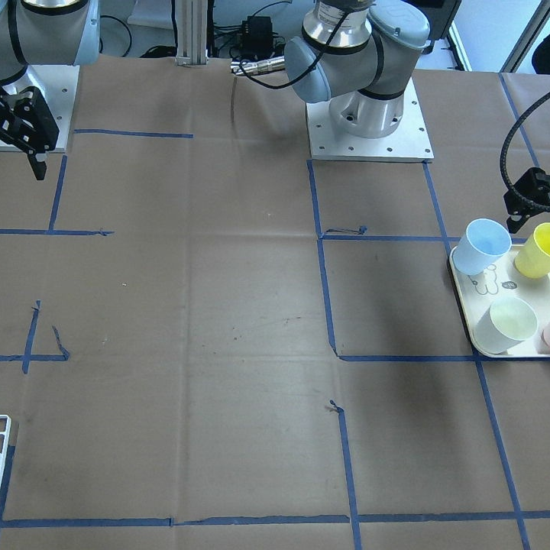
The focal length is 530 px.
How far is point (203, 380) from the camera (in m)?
0.837
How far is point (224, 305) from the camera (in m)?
0.906
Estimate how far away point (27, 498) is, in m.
0.739
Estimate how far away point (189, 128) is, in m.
1.100
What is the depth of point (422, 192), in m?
1.048
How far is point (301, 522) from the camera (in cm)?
74.2
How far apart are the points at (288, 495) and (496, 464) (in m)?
0.317
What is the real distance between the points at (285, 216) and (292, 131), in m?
0.221
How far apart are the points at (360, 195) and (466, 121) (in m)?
0.338
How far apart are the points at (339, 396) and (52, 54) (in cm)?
76.8
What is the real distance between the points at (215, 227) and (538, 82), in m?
0.861
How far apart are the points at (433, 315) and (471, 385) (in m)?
0.128
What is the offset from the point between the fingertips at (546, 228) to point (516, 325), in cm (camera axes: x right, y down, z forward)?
5.2, 14.2, 17.0
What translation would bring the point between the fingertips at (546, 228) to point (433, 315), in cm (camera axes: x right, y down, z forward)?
-6.1, 12.9, 22.2
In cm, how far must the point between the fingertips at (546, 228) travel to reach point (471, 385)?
29.0
